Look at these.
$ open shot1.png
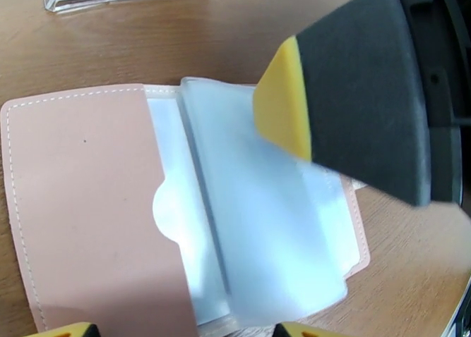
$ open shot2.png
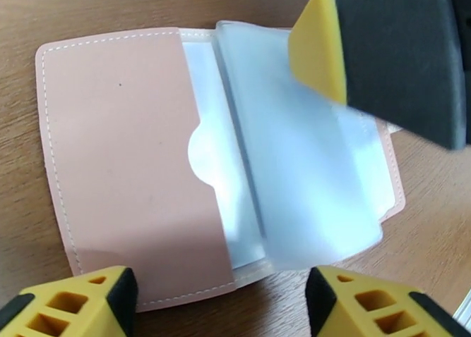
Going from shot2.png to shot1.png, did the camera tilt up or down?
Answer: up
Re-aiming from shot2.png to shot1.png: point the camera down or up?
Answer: up
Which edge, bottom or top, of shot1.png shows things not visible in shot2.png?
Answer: top
